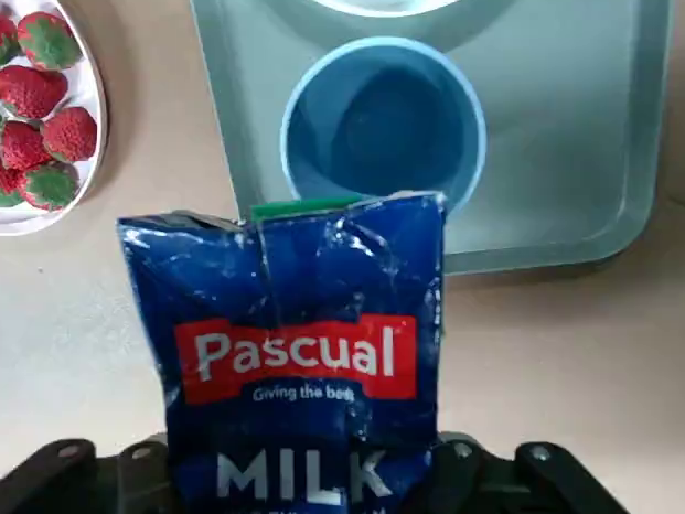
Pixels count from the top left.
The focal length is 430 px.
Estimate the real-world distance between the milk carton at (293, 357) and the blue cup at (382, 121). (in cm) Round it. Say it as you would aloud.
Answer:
Twenty centimetres.
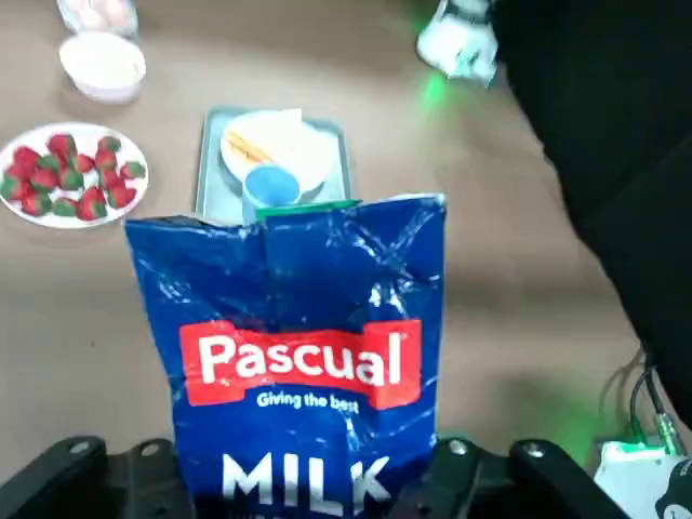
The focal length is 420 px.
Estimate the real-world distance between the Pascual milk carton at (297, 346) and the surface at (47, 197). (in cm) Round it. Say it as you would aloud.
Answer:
Sixty-two centimetres.
